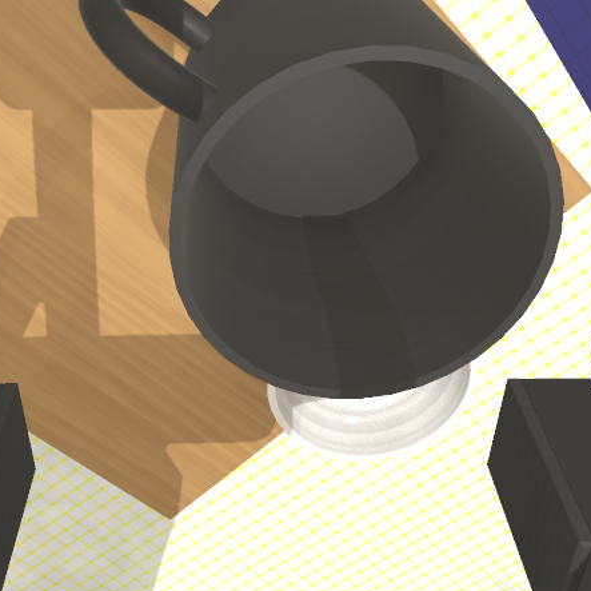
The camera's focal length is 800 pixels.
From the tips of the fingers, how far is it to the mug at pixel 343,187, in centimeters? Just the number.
17

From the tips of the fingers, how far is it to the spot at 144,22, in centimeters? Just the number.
17

